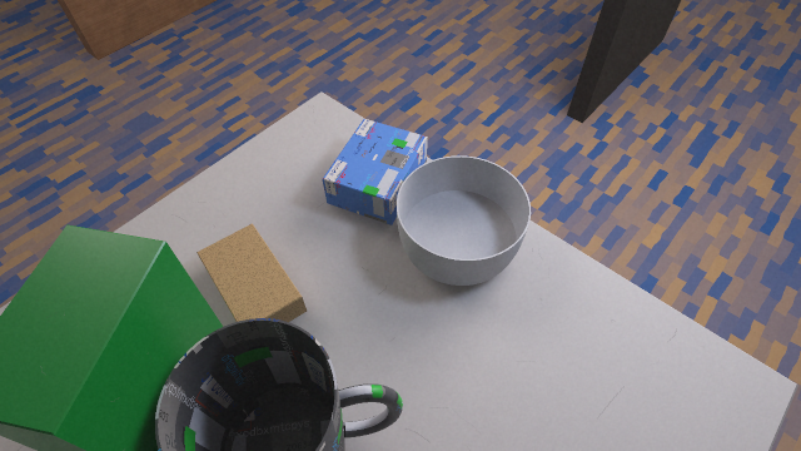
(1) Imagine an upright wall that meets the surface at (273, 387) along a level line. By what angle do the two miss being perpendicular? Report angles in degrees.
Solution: 86
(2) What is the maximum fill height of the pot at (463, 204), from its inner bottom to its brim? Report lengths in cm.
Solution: 4.2
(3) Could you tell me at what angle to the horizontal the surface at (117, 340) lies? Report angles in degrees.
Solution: 89
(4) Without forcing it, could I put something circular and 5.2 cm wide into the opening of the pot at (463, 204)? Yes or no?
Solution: yes
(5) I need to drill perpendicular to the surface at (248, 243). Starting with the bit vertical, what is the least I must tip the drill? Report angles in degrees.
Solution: 0
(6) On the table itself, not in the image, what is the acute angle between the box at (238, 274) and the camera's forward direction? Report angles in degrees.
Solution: 35
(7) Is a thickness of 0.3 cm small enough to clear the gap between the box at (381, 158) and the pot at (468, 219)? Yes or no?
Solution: yes
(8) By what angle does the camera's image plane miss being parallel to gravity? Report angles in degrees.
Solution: 54
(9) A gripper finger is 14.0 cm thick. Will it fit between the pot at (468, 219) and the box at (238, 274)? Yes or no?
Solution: no
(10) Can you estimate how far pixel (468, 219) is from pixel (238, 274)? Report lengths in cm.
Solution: 20.8
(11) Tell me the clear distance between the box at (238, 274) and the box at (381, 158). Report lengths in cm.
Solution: 7.2
